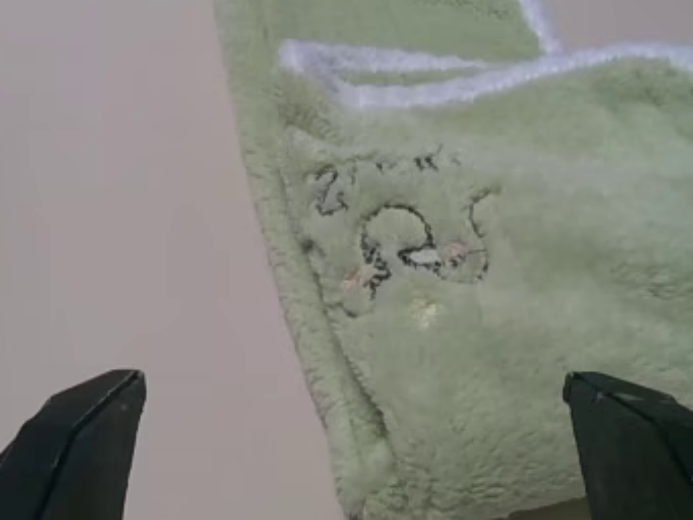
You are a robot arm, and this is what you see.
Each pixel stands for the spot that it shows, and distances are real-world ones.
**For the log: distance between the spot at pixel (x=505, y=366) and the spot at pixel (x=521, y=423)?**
1.3 cm

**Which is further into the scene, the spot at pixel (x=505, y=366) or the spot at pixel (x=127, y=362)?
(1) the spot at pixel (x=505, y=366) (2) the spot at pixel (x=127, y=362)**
(2)

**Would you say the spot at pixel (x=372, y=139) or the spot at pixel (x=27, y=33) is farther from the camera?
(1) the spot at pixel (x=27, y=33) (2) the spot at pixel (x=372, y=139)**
(1)

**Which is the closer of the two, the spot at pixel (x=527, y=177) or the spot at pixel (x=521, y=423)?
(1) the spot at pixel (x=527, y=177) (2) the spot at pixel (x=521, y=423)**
(2)

